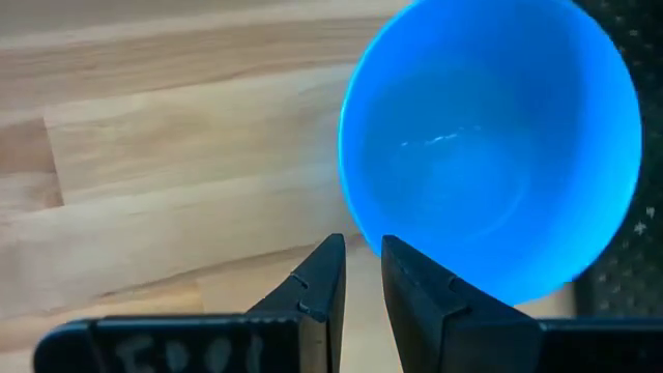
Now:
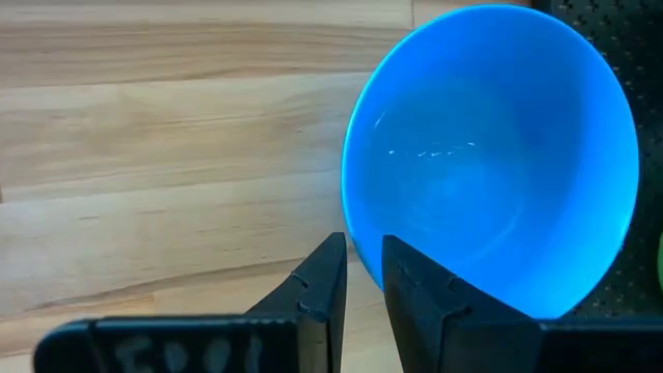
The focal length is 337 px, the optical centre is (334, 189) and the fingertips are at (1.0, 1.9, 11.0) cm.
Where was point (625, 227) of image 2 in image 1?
[627, 199]
